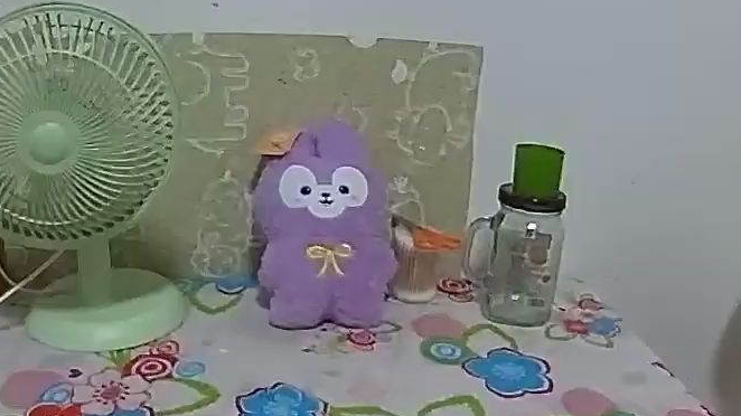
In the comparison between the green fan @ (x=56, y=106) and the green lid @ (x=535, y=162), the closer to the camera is the green fan.
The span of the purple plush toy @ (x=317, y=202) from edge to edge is 13.2cm.
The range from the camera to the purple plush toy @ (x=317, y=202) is 69.7cm.
